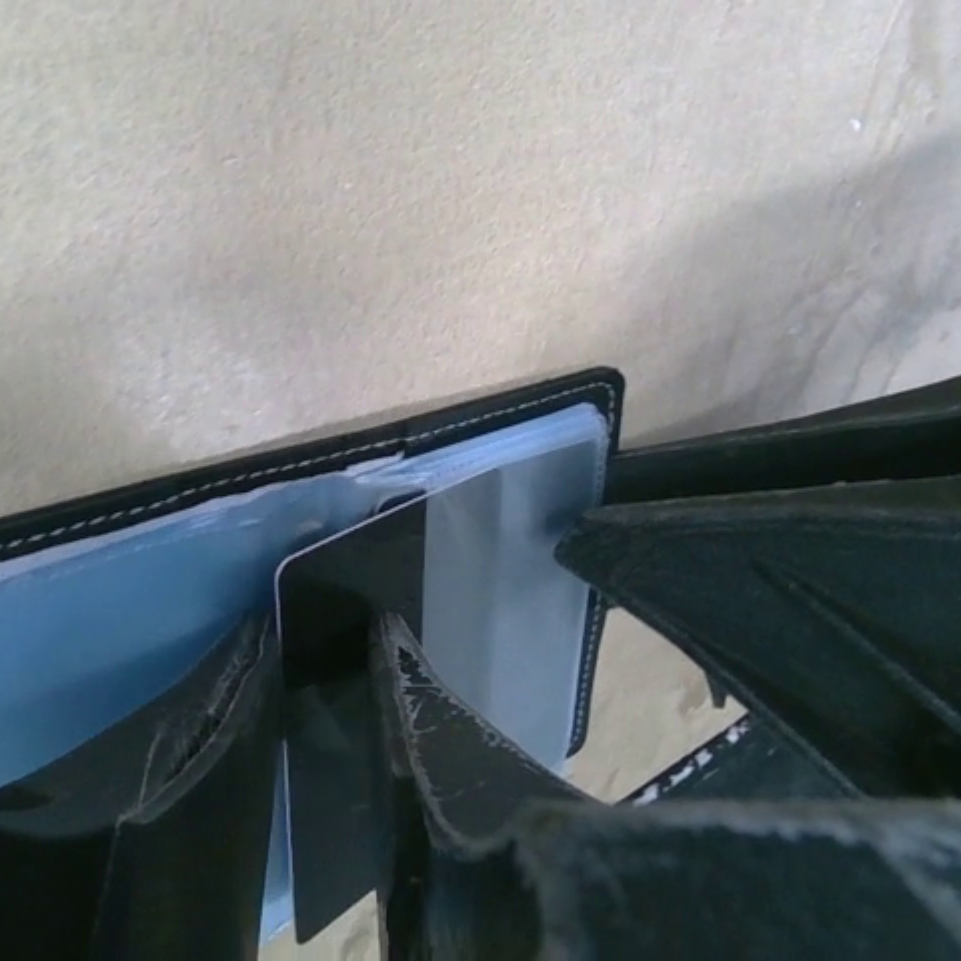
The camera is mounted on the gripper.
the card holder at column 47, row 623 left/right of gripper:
Left.
